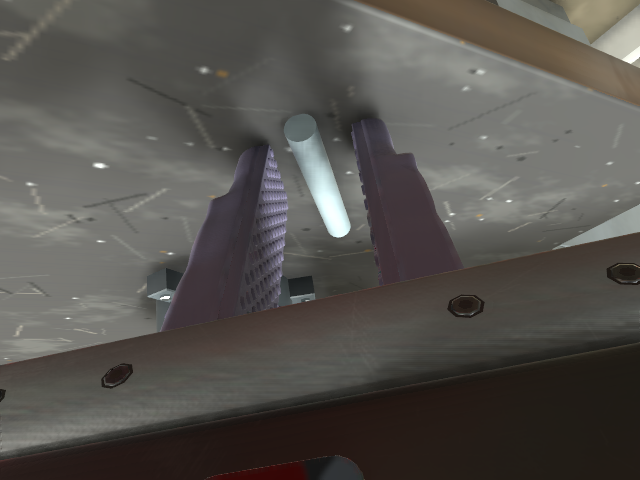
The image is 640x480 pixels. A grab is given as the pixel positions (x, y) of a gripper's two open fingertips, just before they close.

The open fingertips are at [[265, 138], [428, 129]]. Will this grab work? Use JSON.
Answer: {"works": false, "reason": "blocked"}

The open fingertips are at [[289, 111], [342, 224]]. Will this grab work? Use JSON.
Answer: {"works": false, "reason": "blocked"}

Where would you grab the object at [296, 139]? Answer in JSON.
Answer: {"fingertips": [[286, 204], [370, 183]]}

